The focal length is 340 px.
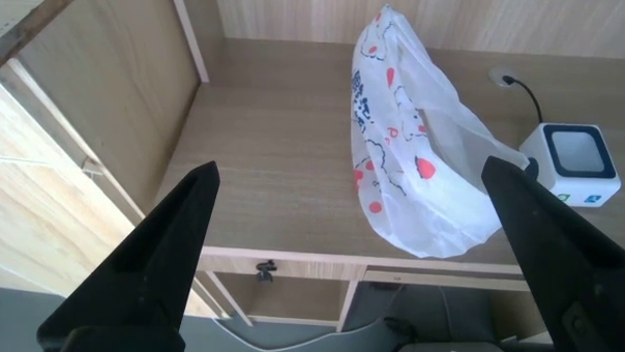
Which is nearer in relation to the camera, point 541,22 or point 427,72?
point 427,72

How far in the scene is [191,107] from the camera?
613mm

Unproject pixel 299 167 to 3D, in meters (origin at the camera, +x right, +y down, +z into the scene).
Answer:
(-0.020, -0.013, 0.536)

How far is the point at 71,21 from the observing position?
14.03 inches

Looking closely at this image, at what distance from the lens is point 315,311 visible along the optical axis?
0.983 meters

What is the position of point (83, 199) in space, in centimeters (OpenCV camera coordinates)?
(-31.0, 3.2, 46.4)

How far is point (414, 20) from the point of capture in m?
0.673

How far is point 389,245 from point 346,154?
0.167 metres

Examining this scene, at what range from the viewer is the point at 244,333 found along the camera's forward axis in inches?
41.00

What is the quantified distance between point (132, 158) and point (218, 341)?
29.98 inches

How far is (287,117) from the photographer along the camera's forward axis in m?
0.600

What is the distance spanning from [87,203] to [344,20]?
1.810 feet

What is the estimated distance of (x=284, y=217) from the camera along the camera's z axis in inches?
19.01

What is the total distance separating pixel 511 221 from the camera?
0.356 feet

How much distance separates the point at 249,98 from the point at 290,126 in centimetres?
10.3

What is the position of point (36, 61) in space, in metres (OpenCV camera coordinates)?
(-0.255, -0.106, 0.321)

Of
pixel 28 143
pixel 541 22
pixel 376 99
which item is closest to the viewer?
pixel 28 143

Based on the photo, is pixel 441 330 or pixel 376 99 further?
pixel 441 330

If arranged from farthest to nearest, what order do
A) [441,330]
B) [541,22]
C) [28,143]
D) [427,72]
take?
1. [441,330]
2. [541,22]
3. [427,72]
4. [28,143]

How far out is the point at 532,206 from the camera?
0.098 metres

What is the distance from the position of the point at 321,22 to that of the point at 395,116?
13.82 inches

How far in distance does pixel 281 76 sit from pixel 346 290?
0.480 metres

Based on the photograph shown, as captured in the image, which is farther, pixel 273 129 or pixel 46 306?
pixel 46 306
